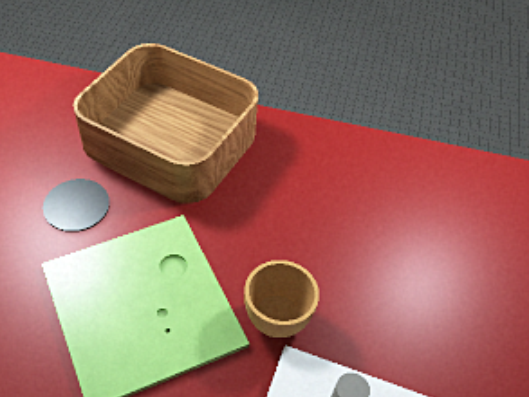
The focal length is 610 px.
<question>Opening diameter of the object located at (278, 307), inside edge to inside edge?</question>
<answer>7.9 cm</answer>
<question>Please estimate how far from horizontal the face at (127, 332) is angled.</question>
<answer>0°</answer>
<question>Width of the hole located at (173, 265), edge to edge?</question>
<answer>3.8 cm</answer>
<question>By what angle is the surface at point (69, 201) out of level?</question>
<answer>0°</answer>
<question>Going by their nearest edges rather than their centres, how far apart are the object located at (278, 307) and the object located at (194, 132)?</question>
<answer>17.3 cm</answer>
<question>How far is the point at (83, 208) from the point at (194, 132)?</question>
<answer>22.0 cm</answer>
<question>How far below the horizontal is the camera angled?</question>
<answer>51°</answer>
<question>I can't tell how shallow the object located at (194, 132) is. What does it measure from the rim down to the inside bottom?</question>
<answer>7.9 cm</answer>
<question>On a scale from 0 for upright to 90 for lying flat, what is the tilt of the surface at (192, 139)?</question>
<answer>90°</answer>
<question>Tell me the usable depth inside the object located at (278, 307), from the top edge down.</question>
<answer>5.8 cm</answer>
